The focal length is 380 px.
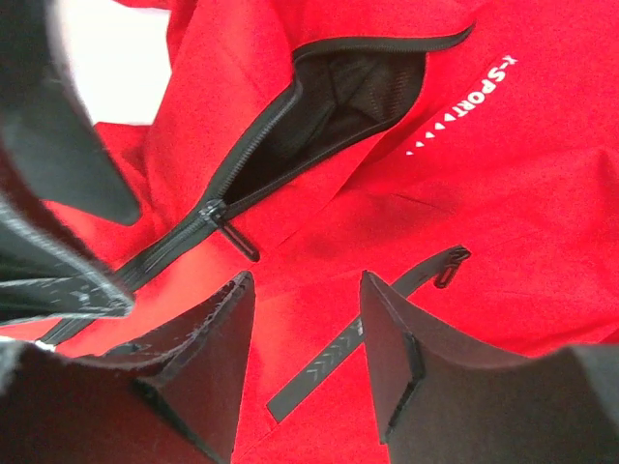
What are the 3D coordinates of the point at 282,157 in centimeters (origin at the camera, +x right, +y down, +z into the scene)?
(-1.8, -5.0, 24.0)

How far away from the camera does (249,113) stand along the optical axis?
16.4 cm

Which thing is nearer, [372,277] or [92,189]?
[372,277]

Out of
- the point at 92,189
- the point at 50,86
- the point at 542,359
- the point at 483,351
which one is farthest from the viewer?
the point at 92,189

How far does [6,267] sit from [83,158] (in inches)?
2.90

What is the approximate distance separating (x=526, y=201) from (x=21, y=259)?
0.246 metres

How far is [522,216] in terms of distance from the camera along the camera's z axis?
0.731ft

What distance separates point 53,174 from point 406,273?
0.209 metres

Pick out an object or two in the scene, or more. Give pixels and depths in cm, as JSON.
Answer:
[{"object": "slider", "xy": [214, 214], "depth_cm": 16.8}, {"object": "chest pocket zipper", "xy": [419, 275], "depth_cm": 24.5}, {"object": "white lettering", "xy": [464, 106], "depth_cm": 22.9}]

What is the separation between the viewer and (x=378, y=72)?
0.248m

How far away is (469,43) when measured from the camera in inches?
8.91

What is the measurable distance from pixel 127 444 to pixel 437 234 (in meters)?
0.220

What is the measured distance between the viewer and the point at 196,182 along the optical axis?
0.181 m

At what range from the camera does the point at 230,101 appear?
0.167 meters

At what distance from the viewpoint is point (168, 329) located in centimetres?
8.8

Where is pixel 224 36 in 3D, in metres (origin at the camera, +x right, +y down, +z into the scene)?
(-0.038, -0.088, 0.166)

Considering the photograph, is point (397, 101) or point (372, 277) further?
point (397, 101)

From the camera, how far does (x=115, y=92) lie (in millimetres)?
299
